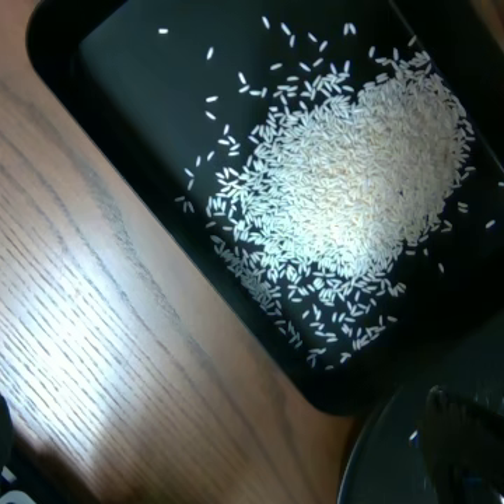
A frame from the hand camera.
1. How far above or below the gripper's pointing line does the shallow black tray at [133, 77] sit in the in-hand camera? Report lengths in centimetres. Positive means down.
-4.8
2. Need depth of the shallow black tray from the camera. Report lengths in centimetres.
25.7
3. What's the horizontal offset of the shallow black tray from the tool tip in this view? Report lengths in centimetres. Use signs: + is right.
-4.6
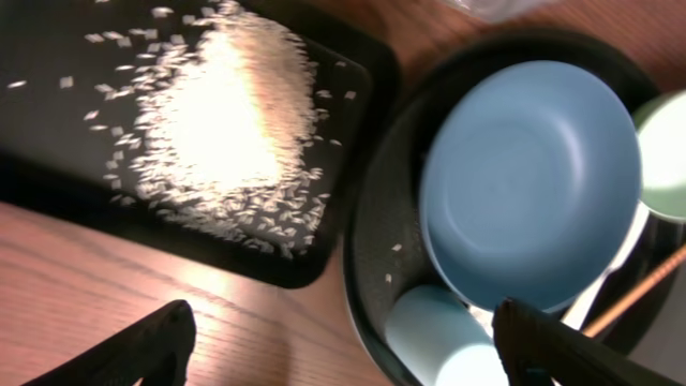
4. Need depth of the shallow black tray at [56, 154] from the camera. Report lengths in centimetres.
23.7
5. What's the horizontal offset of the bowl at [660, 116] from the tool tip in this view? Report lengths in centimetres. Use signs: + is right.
27.8
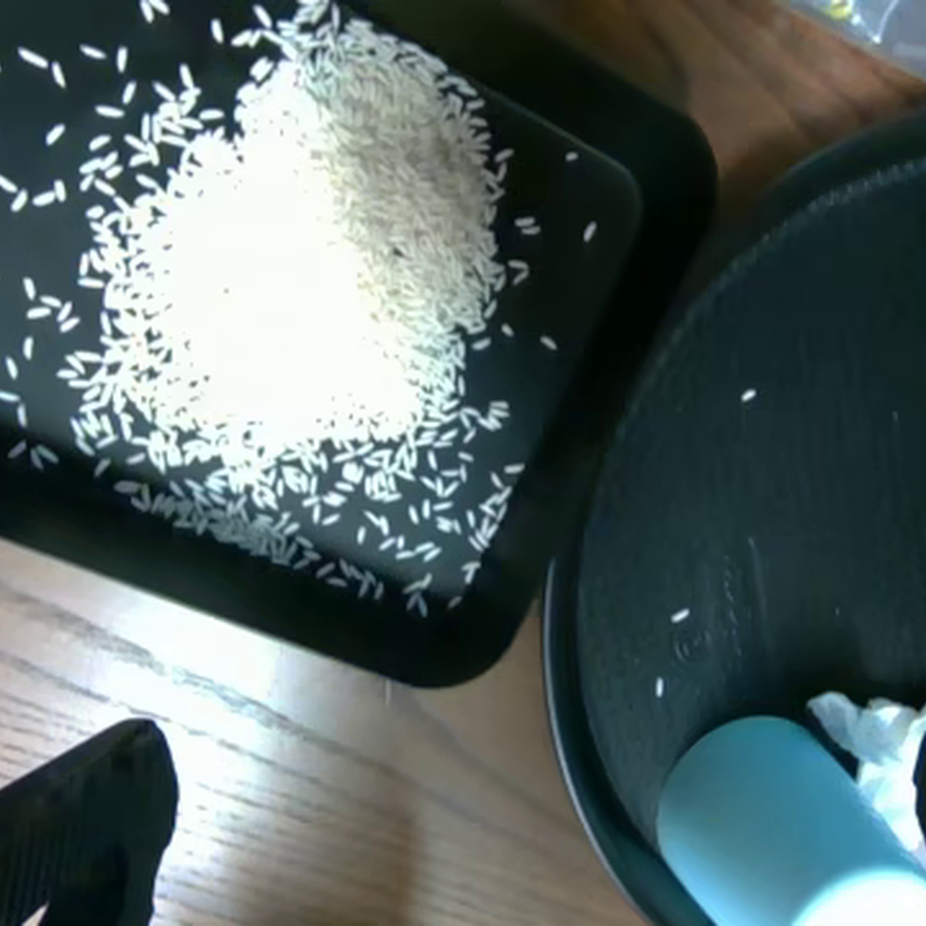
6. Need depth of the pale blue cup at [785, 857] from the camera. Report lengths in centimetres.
24.0
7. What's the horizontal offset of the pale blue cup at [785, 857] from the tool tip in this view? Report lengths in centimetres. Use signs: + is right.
6.9
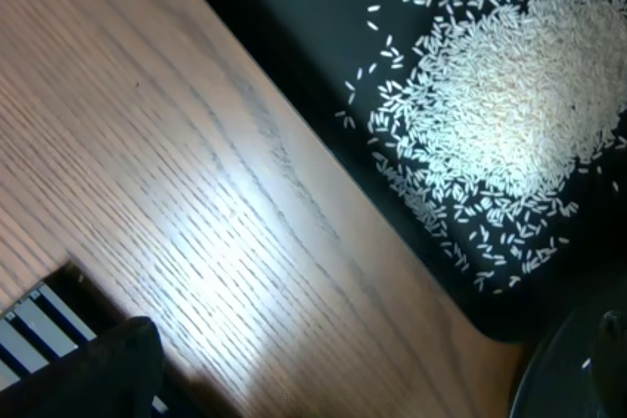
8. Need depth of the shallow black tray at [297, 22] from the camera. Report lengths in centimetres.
26.0
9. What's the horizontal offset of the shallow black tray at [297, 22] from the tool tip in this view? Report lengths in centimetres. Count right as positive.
-4.4
